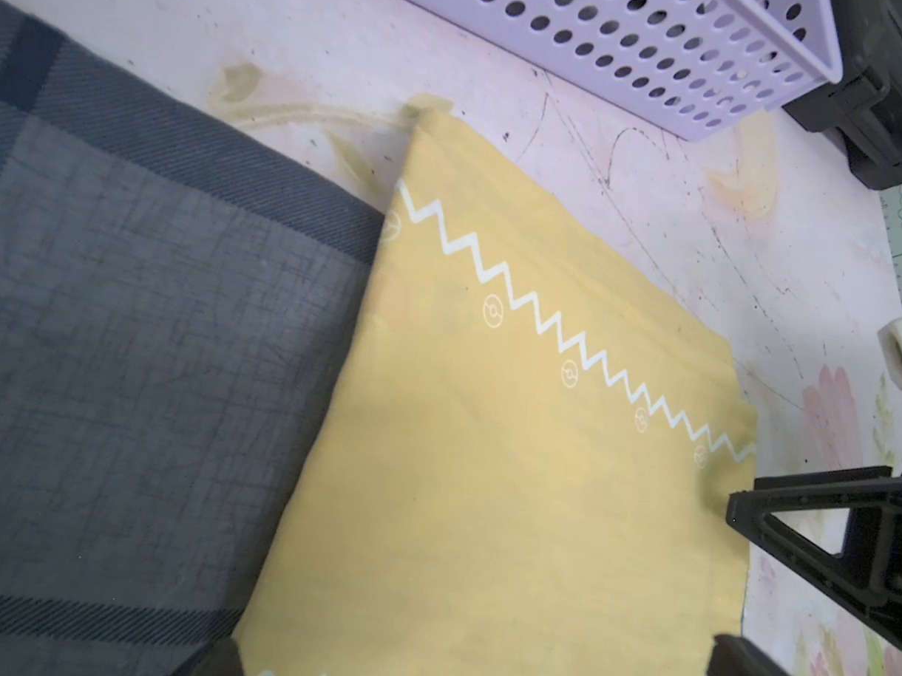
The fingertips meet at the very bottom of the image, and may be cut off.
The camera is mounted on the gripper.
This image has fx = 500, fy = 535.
Measured along the approach axis, the fingertips are short of the yellow cloth at pixel [501, 585] by 6.7cm.
Measured along the approach axis, the fingertips are short of the basket at pixel [699, 40] by 22.6cm.
Measured along the approach axis, the fingertips are short of the grey cloth at pixel [67, 280] by 5.9cm.
In this image, the grey cloth at pixel [67, 280] sits on the gripper's left.
The sideways correction needed to align the end effector with the yellow cloth at pixel [501, 585] is 0.9cm to the right.
In the end effector frame, the vertical misalignment between the approach axis and the basket at pixel [699, 40] is 12.0cm up.
